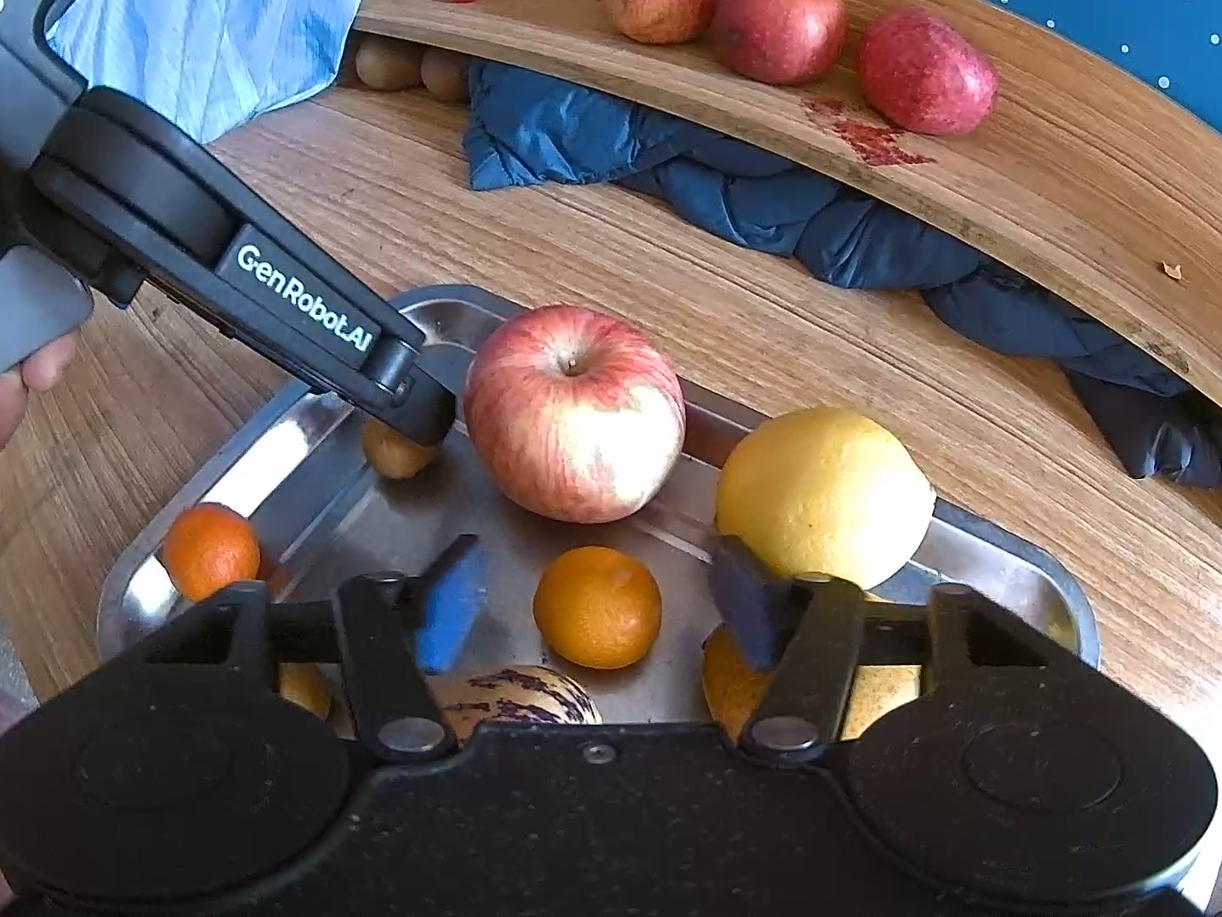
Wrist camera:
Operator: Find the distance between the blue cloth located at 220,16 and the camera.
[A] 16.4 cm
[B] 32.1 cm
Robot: [B] 32.1 cm
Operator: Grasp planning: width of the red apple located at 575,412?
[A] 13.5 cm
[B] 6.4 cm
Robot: [B] 6.4 cm
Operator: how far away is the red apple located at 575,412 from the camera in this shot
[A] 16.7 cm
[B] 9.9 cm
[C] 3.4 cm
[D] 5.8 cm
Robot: [A] 16.7 cm
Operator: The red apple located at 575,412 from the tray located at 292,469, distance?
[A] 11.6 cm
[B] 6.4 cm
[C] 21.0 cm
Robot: [A] 11.6 cm
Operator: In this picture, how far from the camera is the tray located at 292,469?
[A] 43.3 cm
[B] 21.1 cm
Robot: [B] 21.1 cm
